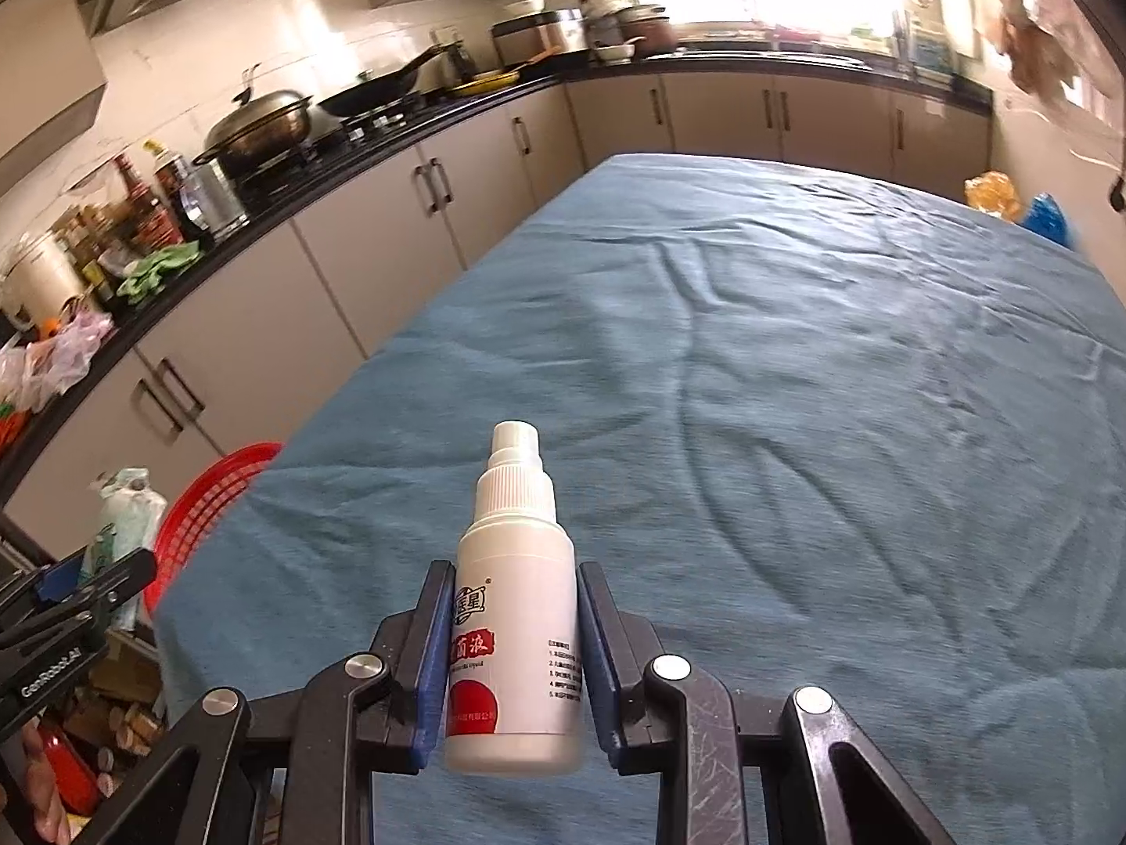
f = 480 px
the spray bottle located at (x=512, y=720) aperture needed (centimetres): 3
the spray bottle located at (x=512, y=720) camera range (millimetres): 83
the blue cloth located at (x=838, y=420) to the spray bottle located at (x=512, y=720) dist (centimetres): 21
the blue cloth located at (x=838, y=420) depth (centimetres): 20
